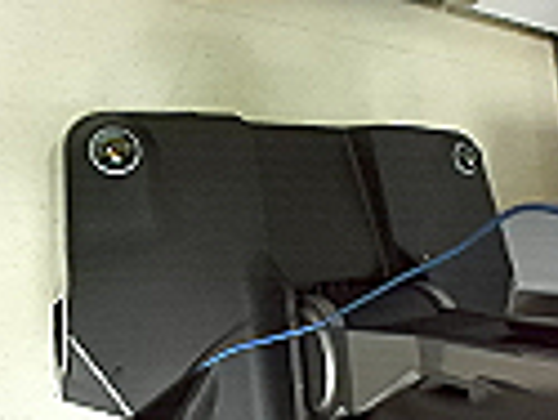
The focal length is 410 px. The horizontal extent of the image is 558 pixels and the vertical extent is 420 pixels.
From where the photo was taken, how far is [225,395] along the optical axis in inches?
16.55

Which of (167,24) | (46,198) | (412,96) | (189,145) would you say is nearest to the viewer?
(189,145)

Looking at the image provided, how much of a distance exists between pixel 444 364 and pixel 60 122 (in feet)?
2.262

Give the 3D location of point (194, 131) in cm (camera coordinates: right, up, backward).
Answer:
(-10.4, 9.6, -49.4)

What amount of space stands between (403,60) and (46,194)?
0.880m

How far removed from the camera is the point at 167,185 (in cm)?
46.8

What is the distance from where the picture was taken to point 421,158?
0.637 metres

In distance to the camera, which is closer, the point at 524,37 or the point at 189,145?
the point at 189,145

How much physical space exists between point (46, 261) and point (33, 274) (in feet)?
0.091

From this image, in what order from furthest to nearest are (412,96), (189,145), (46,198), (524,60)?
(524,60)
(412,96)
(46,198)
(189,145)

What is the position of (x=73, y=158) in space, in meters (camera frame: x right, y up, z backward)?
(-0.222, 0.056, -0.435)

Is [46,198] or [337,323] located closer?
[337,323]

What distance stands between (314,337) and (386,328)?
73 millimetres

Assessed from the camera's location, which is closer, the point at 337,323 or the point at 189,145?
the point at 337,323

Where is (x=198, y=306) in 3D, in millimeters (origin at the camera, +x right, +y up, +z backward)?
(-88, -105, -441)

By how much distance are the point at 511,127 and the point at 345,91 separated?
55.8 centimetres

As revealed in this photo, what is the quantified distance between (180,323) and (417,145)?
44.4cm

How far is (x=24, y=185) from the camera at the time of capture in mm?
661

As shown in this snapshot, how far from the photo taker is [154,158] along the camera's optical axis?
0.469 meters

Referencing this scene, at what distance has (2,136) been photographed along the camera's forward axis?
65.9cm

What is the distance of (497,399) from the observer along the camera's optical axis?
0.749 feet

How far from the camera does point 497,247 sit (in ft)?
2.162

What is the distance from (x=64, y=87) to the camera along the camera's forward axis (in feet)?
2.319
